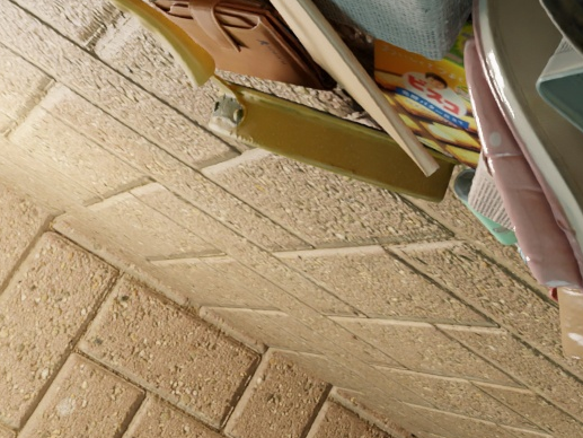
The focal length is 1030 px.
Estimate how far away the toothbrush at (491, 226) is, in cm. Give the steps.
Edge pixels: (458, 168), (508, 246)
Actual span across the view: about 7.8 cm
Span in the image = sqrt((508 - 458)^2 + (246 - 168)^2) = 93 px
Depth = focal length * actual span / span in the image = 1030 * 7.8 / 93 = 86.4 cm
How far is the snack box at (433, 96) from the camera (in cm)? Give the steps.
Edge pixels: (469, 24), (469, 167)
Actual span across the view: about 9.1 cm
Span in the image = 167 - 24 = 143 px
Depth = focal length * actual span / span in the image = 1030 * 9.1 / 143 = 65.5 cm
